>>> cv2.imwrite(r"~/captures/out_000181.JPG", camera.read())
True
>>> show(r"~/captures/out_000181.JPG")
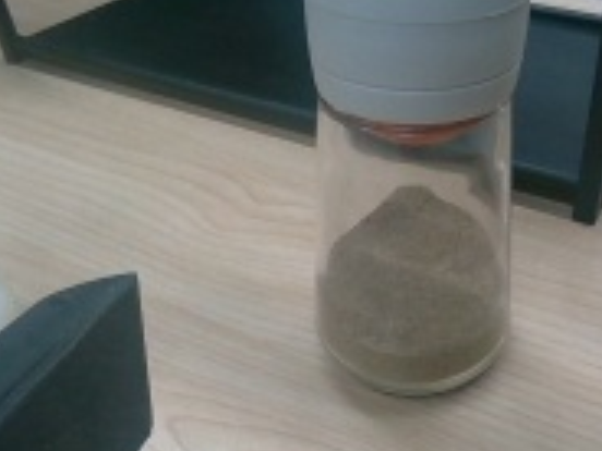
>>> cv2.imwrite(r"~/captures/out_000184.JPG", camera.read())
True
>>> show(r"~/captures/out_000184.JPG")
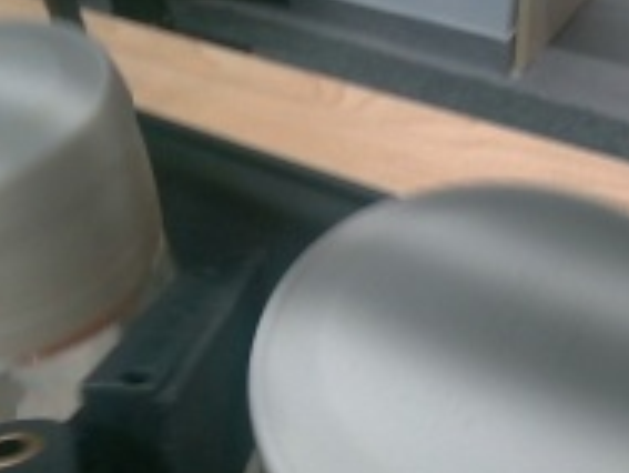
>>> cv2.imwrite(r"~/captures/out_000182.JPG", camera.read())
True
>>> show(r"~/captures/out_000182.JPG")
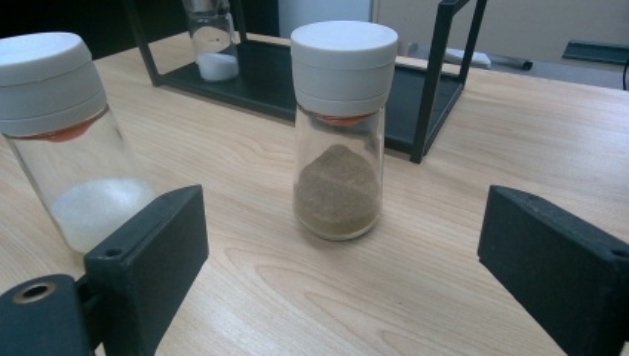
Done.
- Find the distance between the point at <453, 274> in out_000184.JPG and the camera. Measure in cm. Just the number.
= 7.9
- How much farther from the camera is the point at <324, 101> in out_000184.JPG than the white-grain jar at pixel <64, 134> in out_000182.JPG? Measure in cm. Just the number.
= 23.0
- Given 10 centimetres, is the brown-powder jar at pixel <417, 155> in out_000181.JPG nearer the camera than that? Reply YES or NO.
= NO
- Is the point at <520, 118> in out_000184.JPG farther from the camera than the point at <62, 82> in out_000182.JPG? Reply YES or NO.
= YES
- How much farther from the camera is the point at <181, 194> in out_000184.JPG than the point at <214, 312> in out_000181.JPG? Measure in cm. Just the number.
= 6.6
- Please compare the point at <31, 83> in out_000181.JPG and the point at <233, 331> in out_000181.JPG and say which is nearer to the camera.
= point at <233, 331> in out_000181.JPG
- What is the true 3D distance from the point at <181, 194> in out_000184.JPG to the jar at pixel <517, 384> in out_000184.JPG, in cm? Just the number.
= 29.6
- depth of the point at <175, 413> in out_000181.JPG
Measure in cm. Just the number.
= 24.4
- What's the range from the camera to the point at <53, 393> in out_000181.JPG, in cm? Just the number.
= 7.2
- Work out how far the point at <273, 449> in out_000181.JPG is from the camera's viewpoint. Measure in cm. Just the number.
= 22.7
